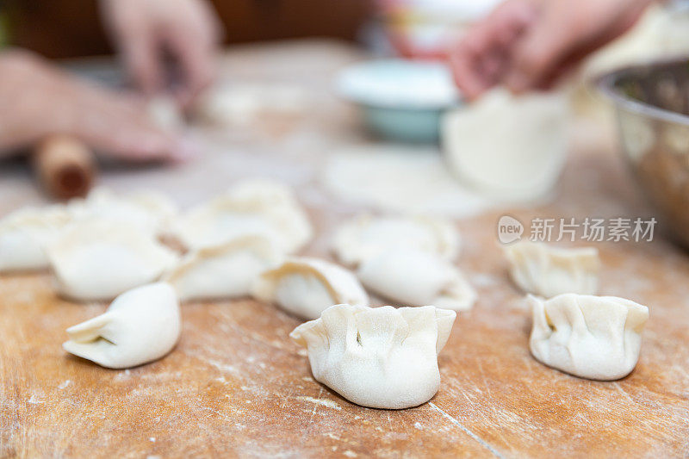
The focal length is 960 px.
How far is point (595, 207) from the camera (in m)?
0.50
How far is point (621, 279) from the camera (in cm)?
43.1
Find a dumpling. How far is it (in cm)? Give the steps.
Pixel: (377, 352)
Opposite edges: (289, 335), (439, 352)
Apparent span = √((439 - 289)² + (352 - 335)²) = 151 px
Physical span ≈ 5.7 cm
Depth = focal length · physical span / apparent span = 960 · 5.7 / 151 = 36.2 cm
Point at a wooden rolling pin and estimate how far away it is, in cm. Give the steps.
Pixel: (65, 166)
Opposite edges: (42, 140), (87, 192)
Apparent span = √((87 - 42)² + (192 - 140)²) = 69 px
Physical span ≈ 3.6 cm
Depth = focal length · physical span / apparent span = 960 · 3.6 / 69 = 50.1 cm
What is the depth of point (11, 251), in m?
0.42
